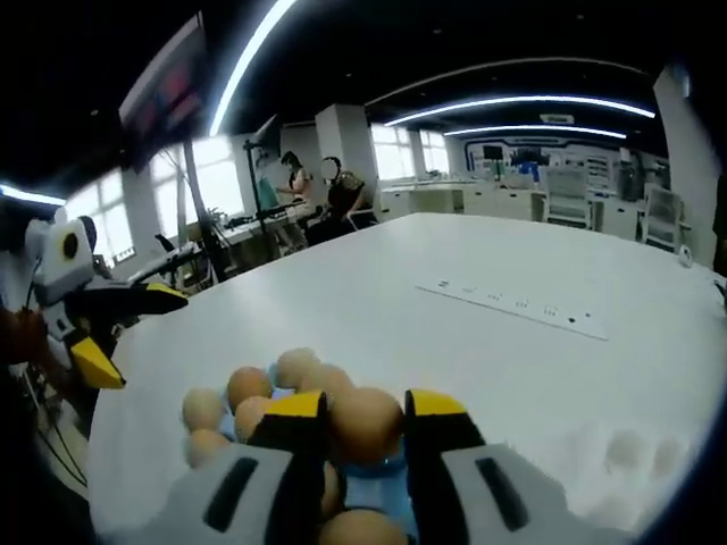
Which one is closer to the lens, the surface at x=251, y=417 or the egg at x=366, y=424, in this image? Looks like the egg at x=366, y=424.
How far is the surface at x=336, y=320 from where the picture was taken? Somewhere near 30.9cm.
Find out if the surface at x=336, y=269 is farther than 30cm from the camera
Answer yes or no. Yes
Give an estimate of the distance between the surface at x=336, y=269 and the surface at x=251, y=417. About 39.5cm, straight-line.
